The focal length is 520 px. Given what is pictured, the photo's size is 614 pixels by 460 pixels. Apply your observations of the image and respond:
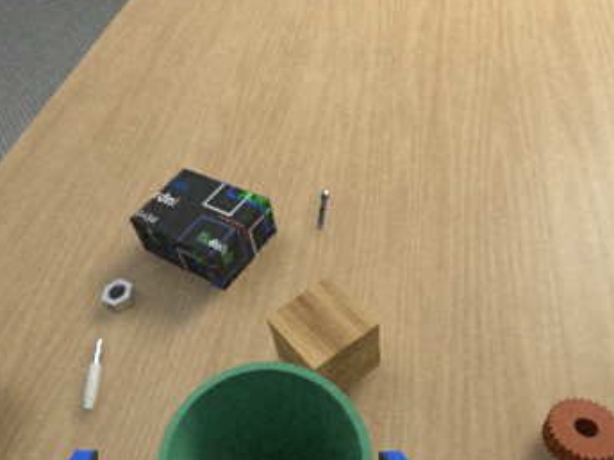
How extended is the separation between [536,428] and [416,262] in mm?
109

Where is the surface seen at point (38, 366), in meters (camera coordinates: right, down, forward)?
(-0.169, 0.086, 0.299)

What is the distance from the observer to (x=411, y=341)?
28.6 centimetres

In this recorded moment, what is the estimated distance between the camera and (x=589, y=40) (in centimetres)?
46.0

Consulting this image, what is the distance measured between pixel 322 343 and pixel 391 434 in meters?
0.06

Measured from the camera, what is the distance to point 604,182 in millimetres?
351

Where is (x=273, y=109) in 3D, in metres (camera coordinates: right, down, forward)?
(-0.032, -0.102, 0.460)

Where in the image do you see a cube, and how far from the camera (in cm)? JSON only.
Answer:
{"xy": [327, 334], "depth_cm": 24.9}

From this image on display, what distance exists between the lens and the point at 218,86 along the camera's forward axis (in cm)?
50.2

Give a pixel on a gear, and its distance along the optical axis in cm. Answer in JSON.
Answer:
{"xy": [588, 423], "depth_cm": 23.9}

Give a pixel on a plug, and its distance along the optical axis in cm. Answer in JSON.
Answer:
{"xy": [91, 380], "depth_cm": 27.9}

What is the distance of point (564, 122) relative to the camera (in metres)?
0.40

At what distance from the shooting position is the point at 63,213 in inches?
15.79

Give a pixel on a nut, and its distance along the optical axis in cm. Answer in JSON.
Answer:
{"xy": [116, 293], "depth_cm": 33.0}

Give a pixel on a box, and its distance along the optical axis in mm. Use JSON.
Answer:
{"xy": [206, 227], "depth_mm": 320}

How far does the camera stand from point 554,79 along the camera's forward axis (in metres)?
0.43

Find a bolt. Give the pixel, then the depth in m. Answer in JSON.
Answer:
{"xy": [322, 209], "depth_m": 0.359}

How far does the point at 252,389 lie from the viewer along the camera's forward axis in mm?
184
